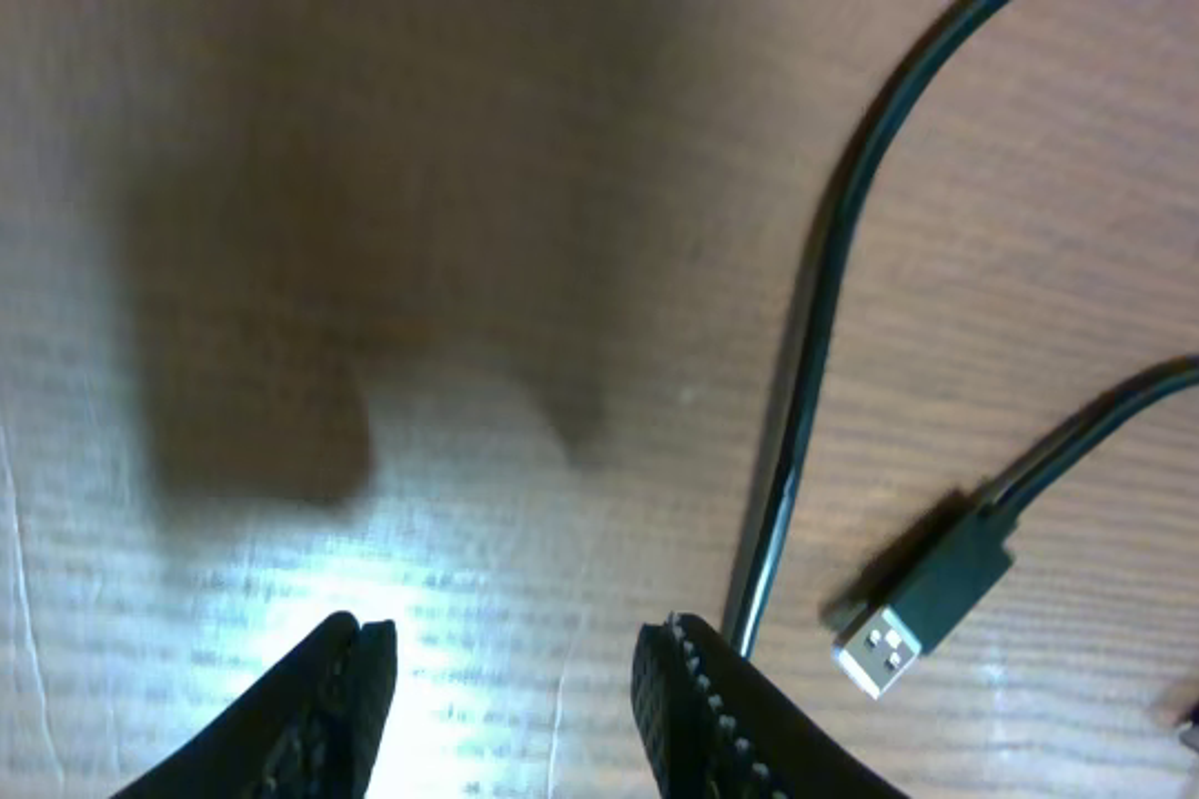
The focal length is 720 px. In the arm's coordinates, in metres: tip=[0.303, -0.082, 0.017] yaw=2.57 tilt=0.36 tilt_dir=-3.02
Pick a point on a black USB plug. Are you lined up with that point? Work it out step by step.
Black USB plug: pixel (946, 573)
Where the gripper would land: (462, 560)
Offset right in the picture ≈ 0.095 m
Offset up in the picture ≈ -0.010 m
Picture right, in the arm's axes = (cos(yaw), sin(yaw)) = (cos(2.57), sin(2.57)) = (-0.841, 0.541)
Picture up, in the arm's axes = (-sin(yaw), cos(yaw)) = (-0.541, -0.841)
Move = offset right * picture right + offset up * picture up = 0.095 * (-0.841, 0.541) + (-0.010) * (-0.541, -0.841) = (-0.074, 0.060) m
Target = tip + move = (0.303, -0.082) + (-0.074, 0.060) = (0.229, -0.022) m
Distance to move = sqrt((-0.074)^2 + 0.060^2) = 0.095 m
Lined up (within 0.02 m)? 0.095 >= 0.02, so no
